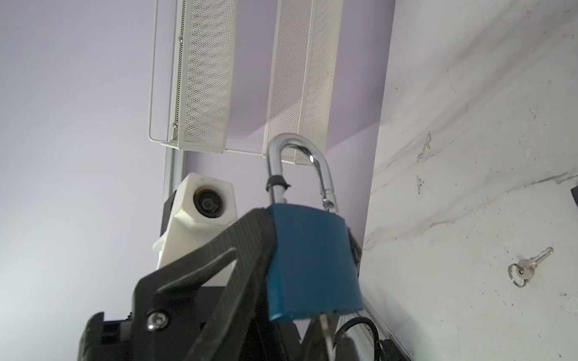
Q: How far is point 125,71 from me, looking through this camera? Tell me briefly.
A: Close to 55 cm.
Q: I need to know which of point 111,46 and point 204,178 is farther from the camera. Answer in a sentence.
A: Point 111,46 is the farther one.
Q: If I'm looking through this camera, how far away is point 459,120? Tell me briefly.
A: Roughly 34 cm.
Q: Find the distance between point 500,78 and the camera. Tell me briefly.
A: Looks like 29 cm.
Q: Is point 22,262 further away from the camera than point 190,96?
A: yes
